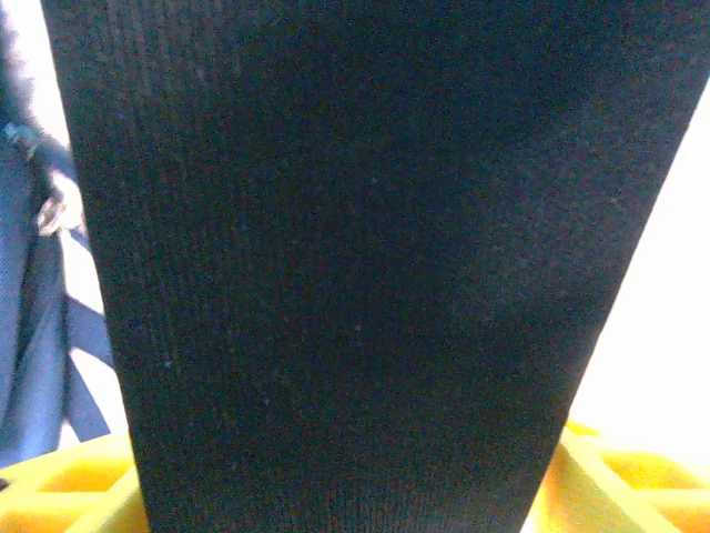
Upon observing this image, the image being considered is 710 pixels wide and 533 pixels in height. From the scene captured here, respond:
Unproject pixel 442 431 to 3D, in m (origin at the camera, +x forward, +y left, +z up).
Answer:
(0.068, -0.013, -0.025)

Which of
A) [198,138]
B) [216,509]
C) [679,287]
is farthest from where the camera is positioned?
[679,287]

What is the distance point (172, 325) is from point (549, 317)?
2.01 inches

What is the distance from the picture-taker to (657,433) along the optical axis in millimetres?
161

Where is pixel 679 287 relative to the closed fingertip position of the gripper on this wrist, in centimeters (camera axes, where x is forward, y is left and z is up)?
(5.4, -10.9, 2.9)

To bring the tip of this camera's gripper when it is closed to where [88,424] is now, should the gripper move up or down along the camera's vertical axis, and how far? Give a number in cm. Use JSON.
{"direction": "down", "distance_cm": 4.2}

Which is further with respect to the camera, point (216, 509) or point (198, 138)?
point (216, 509)

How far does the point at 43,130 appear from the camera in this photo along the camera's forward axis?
0.572ft

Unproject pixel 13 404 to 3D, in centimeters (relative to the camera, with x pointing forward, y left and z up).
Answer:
(21.9, 17.5, -6.8)

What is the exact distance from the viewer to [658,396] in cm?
15.7

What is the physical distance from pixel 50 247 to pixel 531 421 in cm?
20.6

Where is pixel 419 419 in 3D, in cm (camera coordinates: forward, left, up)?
(6.6, -1.0, -2.3)

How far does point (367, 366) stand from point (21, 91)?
196 millimetres

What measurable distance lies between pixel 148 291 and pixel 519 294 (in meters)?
0.048

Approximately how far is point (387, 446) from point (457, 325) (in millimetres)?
23

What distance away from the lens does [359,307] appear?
5.7cm

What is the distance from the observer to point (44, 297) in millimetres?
197

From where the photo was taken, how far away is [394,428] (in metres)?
0.066

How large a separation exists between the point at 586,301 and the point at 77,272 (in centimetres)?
20.5

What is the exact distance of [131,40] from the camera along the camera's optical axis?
4.2 cm

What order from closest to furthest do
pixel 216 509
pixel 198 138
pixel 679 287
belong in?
pixel 198 138 → pixel 216 509 → pixel 679 287

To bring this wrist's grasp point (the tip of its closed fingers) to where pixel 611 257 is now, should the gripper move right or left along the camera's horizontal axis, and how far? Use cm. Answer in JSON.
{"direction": "right", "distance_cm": 3.3}

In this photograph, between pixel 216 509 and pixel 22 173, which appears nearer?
pixel 216 509

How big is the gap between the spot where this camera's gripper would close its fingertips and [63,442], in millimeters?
205

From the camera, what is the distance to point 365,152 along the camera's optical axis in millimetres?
50

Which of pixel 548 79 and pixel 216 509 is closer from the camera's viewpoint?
pixel 548 79

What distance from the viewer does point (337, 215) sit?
0.172 ft
